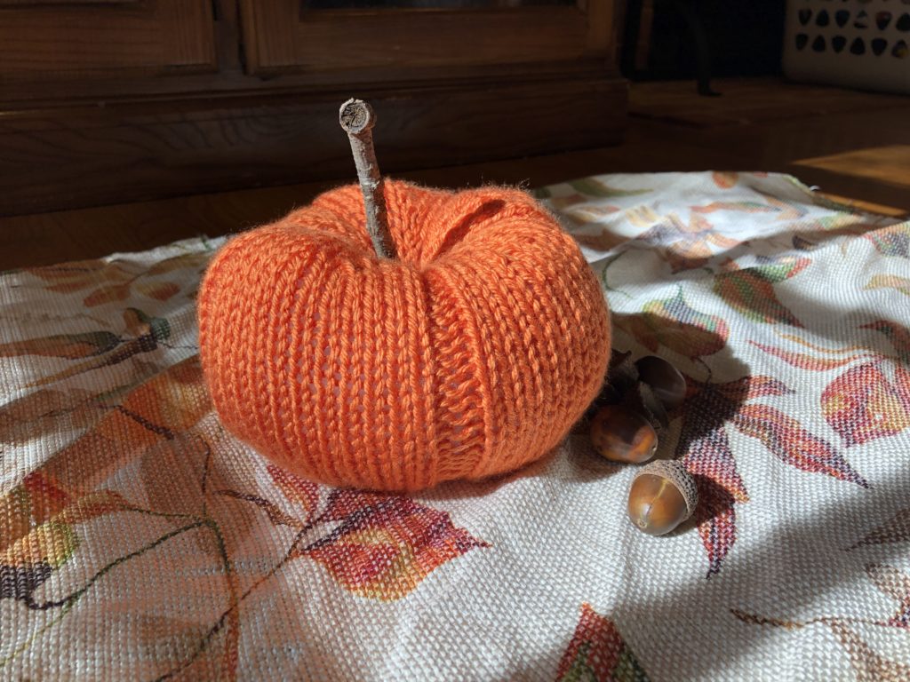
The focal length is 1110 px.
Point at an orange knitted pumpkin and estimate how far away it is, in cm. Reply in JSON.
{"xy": [403, 337], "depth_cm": 28.5}
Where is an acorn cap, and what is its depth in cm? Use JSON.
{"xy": [674, 479], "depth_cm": 30.0}
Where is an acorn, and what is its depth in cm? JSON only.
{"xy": [661, 496], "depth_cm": 29.9}
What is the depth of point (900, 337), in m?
0.391
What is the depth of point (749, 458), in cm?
33.2
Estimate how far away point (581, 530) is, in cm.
30.6
